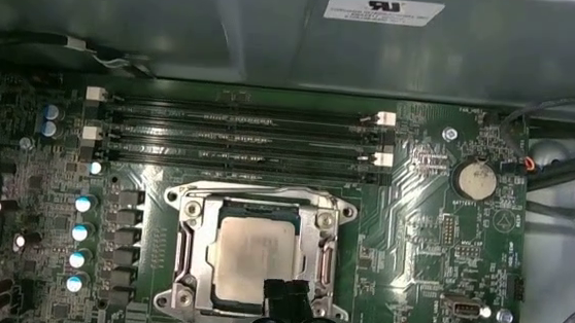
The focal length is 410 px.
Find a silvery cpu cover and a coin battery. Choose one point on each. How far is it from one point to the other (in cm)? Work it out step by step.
Silvery cpu cover: at (190, 245), depth ≈ 21.3 cm
Coin battery: at (474, 180), depth ≈ 21.3 cm
Offset in the image plane ≈ 15.3 cm
Depth offset = 21.3 - 21.3 = 0.0 cm
Straight-line distance = sqrt(offset in the image plane^2 + depth offset^2) = sqrt(15.3^2 + 0.0^2) = 15.3 cm
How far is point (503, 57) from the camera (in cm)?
14.2
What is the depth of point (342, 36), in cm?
13.8
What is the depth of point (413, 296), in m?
0.216
